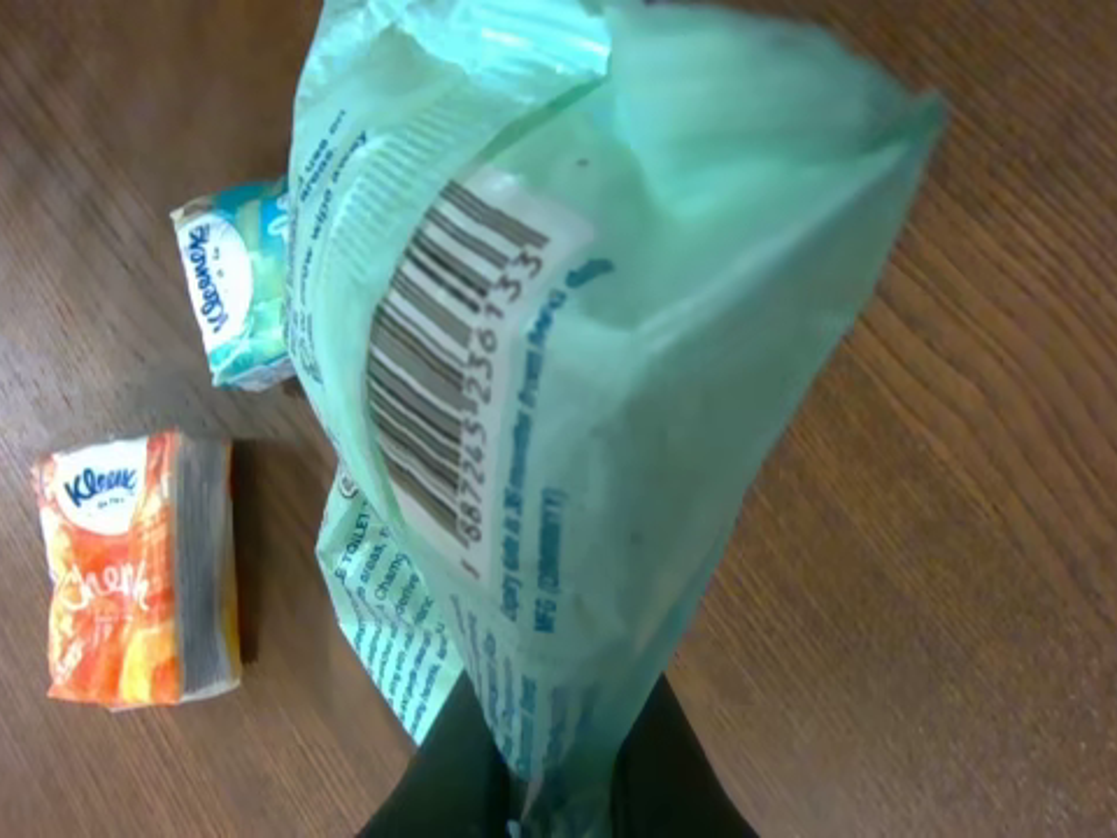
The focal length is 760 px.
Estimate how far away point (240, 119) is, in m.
0.24
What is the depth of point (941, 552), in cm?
18.4
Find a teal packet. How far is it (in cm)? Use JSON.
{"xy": [233, 222], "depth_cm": 19.9}
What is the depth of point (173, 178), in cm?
24.5
